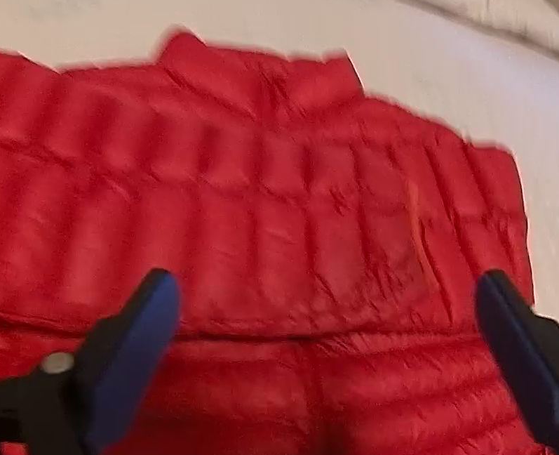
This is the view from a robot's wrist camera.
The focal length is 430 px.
Estimate the distance between the camera and the spot at pixel (76, 239).
Answer:
0.193m
Between the spot at pixel (112, 208) and the spot at pixel (270, 158), how far is it?
Answer:
0.117m
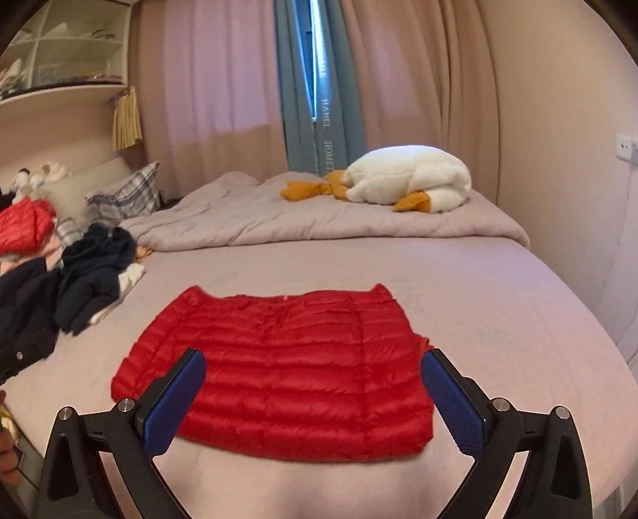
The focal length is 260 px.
Estimate the distance between the camera and the spot at pixel (124, 128).
Answer:
1.158m
Between the spot at pixel (156, 150) and the spot at pixel (468, 98), how far is it?
Answer:
2.012m
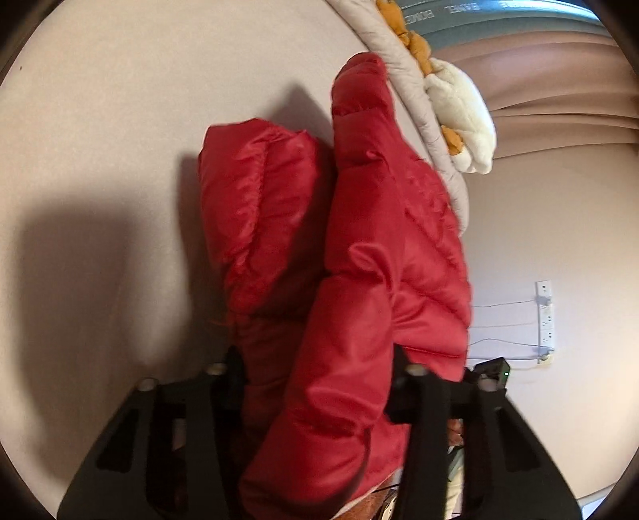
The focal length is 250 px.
Estimate the distance between the camera and the spot at pixel (505, 133).
Answer:
1.065m
Between the spot at pixel (328, 360) and the spot at pixel (505, 133), how far is it?
Answer:
1.761m
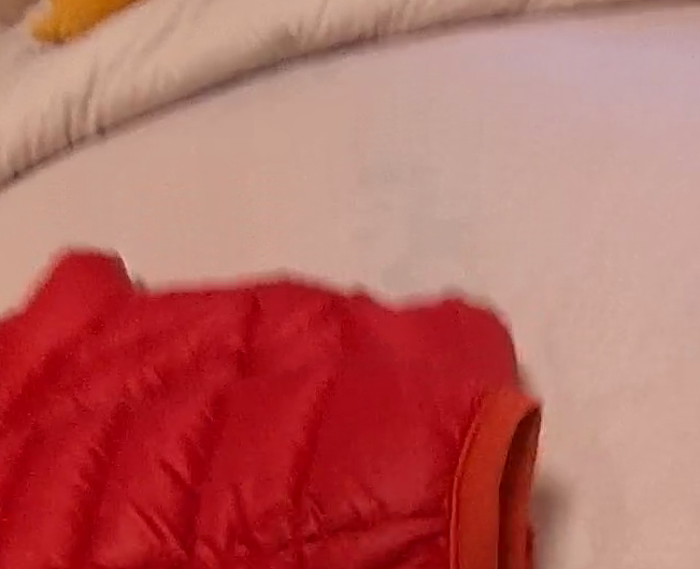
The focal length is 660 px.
Estimate the distance between the camera and the spot at pixel (554, 14).
Answer:
0.530m
Between the spot at pixel (493, 427) and the spot at pixel (600, 16), how far is it?
Answer:
0.496m
